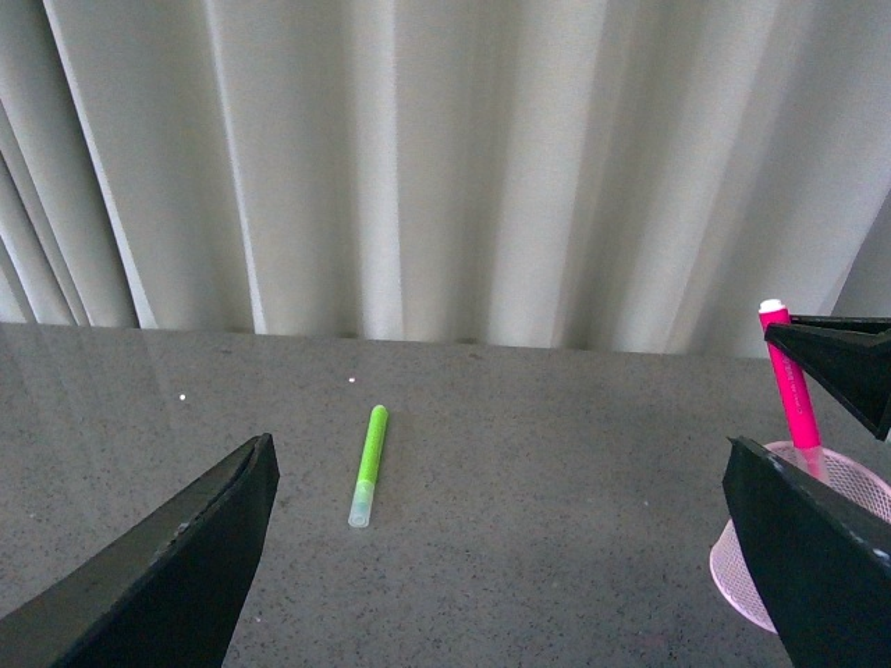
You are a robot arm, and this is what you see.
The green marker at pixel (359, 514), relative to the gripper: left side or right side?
Left

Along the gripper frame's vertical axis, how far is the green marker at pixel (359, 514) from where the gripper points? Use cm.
26.3 centimetres down

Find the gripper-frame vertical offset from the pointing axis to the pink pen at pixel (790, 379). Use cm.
10.1 centimetres down

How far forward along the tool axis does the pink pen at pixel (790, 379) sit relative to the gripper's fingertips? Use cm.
17.5 centimetres

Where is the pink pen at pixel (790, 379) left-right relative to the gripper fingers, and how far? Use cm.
18.2 centimetres to the right

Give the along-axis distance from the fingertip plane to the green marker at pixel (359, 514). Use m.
0.230 metres

